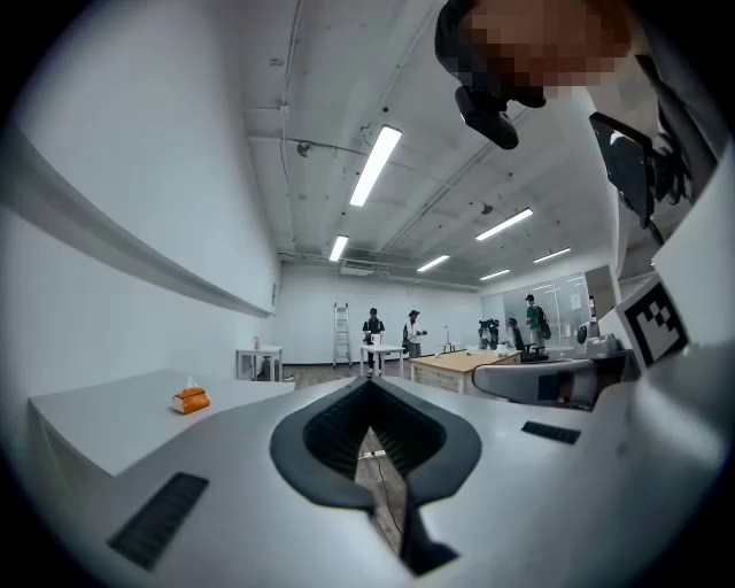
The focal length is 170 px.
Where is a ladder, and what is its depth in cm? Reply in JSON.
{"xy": [340, 311], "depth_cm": 526.2}
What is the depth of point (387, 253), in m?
5.063
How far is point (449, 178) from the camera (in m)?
2.410
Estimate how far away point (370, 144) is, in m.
1.826
